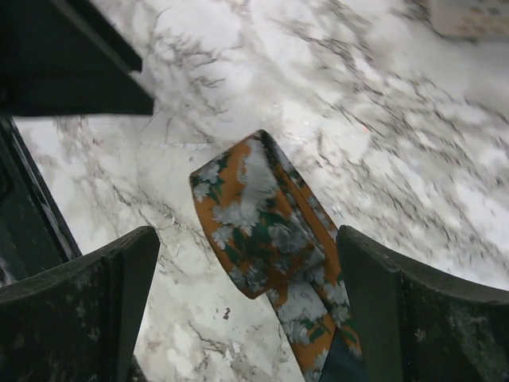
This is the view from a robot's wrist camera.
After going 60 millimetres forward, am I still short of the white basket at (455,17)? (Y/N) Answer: Y
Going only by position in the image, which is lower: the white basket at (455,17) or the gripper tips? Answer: The gripper tips
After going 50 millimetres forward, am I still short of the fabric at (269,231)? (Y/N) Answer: N
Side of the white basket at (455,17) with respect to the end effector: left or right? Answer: Right
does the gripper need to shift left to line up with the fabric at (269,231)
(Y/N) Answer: N
